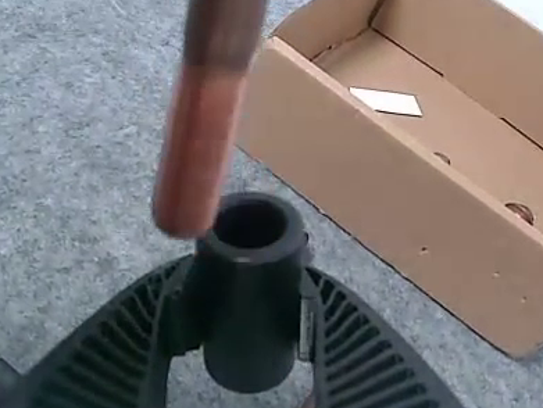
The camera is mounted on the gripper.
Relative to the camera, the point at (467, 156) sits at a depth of 398 millimeters.
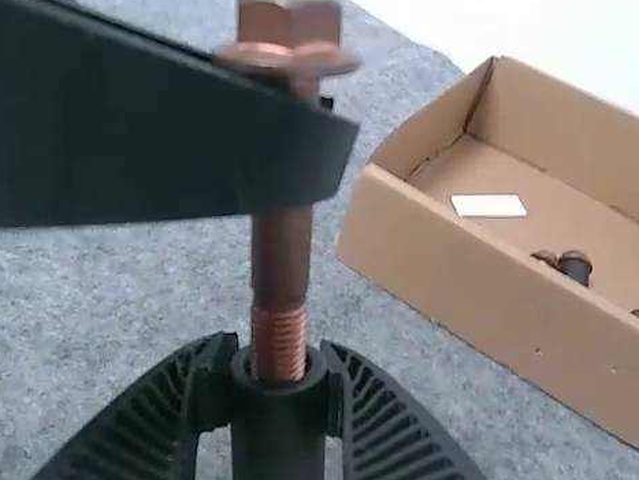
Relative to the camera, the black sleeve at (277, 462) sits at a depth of 122 millimeters.
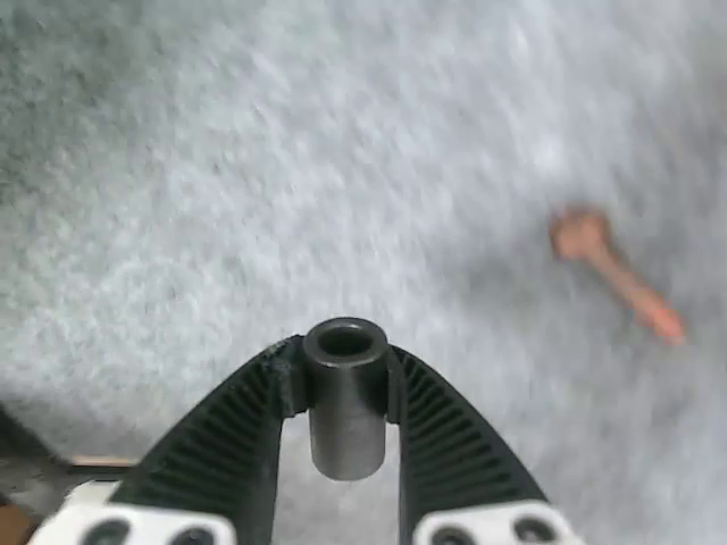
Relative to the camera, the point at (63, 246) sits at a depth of 191 millimeters.
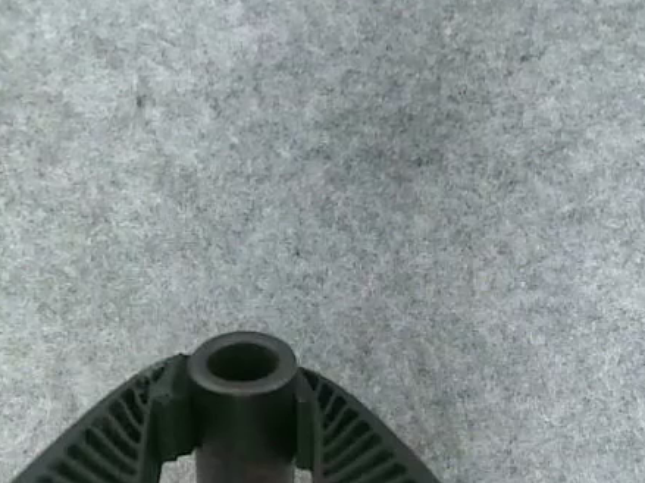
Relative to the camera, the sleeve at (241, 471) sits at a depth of 128 millimeters.
